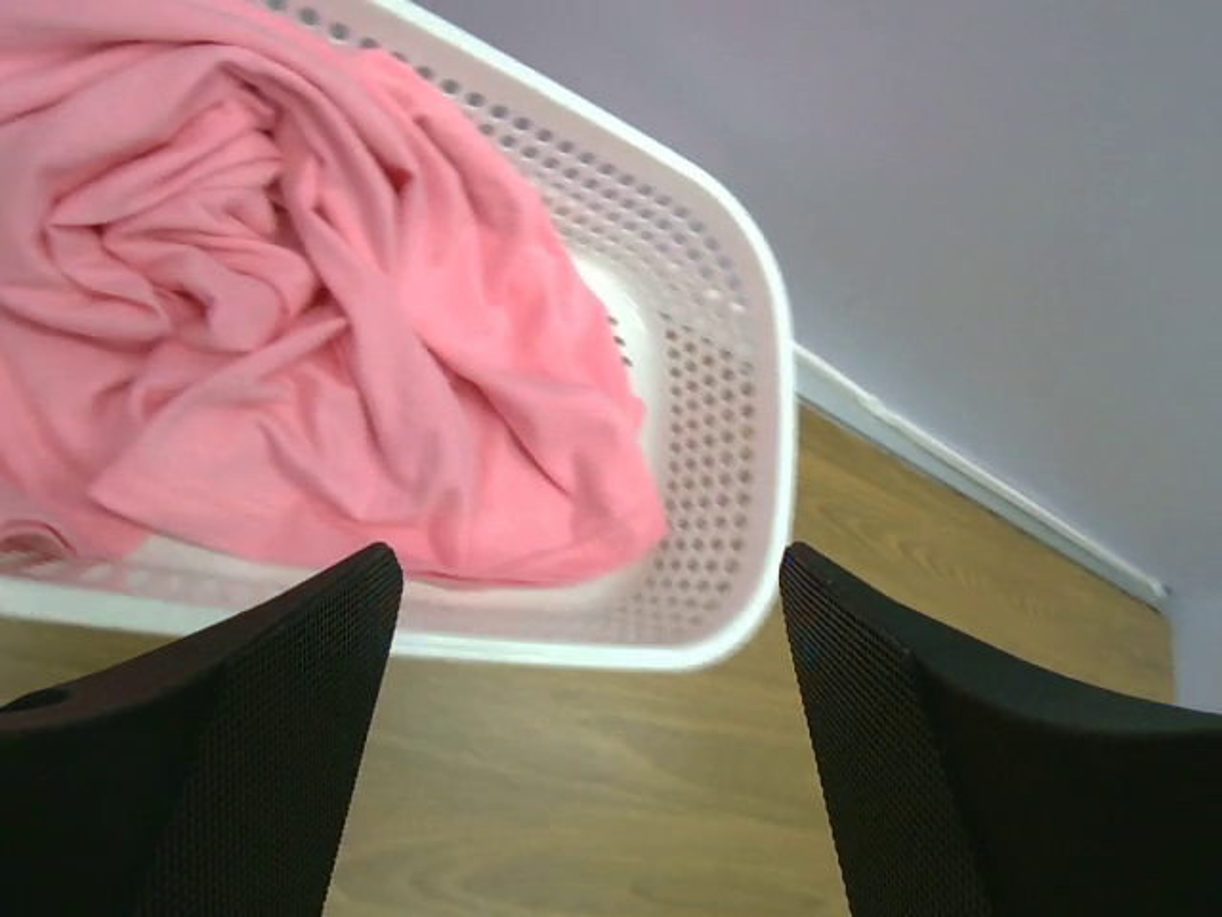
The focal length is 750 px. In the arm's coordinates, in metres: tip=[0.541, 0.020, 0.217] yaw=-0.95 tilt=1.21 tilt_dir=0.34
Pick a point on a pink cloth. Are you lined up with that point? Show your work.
Pink cloth: at (302, 333)
Going straight down, the gripper lands at: (316, 599)
Gap right in the picture ~ -0.026 m
Gap up in the picture ~ 0.092 m
Picture right, in the arm's axes = (cos(yaw), sin(yaw)) = (cos(-0.95), sin(-0.95)) = (0.582, -0.813)
Picture up, in the arm's axes = (-sin(yaw), cos(yaw)) = (0.813, 0.582)
Move = gap right * picture right + gap up * picture up = -0.026 * (0.582, -0.813) + 0.092 * (0.813, 0.582) = (0.060, 0.075) m
Target = tip + move = (0.541, 0.020) + (0.060, 0.075) = (0.601, 0.095) m
Length of the move = sqrt(0.060**2 + 0.075**2) = 0.096 m
Lined up (within 0.02 m)? 0.096 >= 0.02, so no
